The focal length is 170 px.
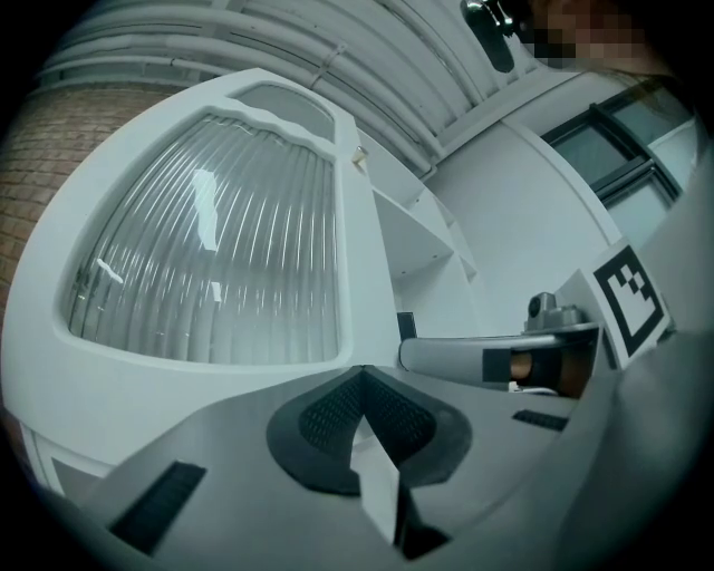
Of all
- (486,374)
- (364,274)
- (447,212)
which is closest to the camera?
(486,374)

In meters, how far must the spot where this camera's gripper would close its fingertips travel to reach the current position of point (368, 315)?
0.040

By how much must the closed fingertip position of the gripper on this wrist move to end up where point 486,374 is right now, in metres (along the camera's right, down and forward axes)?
(0.064, -0.003, -0.035)

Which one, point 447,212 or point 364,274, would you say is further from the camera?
point 447,212

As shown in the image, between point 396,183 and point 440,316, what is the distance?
502mm

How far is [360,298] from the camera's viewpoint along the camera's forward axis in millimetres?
140

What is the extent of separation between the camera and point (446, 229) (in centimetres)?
53.6

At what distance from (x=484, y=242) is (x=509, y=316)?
18.41 inches

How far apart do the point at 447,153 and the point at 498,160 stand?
0.412 meters

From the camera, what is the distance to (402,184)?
22.88 inches

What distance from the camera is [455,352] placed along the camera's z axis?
89 millimetres

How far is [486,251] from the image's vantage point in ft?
2.896

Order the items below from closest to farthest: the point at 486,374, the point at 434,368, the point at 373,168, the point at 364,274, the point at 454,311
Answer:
the point at 486,374
the point at 434,368
the point at 364,274
the point at 454,311
the point at 373,168

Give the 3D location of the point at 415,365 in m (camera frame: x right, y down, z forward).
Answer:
(0.038, 0.055, 0.106)

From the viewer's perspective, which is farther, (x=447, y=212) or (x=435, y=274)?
(x=447, y=212)

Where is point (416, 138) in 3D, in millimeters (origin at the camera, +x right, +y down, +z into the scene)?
(496, -1278, 1158)

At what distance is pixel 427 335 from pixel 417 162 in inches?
46.33

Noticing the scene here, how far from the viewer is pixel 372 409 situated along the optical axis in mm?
91

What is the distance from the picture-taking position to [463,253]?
70.6 cm

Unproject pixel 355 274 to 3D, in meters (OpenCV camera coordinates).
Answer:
(-0.004, -0.008, 0.145)

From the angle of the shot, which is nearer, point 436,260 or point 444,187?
point 436,260

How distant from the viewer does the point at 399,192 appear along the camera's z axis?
613 millimetres

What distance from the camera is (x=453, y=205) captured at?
43.07 inches

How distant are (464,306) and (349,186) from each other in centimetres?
44.6

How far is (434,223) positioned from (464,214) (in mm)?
713

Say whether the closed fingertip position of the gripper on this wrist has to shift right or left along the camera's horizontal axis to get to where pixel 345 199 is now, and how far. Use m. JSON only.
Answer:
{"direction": "left", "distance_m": 0.024}

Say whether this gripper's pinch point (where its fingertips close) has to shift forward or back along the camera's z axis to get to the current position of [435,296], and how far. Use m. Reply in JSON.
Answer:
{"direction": "forward", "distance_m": 0.405}
